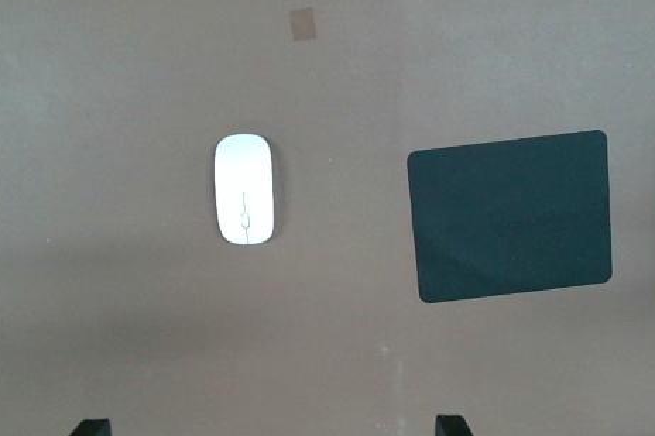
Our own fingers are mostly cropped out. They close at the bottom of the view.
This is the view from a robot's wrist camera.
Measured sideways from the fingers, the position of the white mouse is 2.3 in to the left.
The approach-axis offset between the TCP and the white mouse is 16.0 in.
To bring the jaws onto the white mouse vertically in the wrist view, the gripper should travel 1.9 in up.
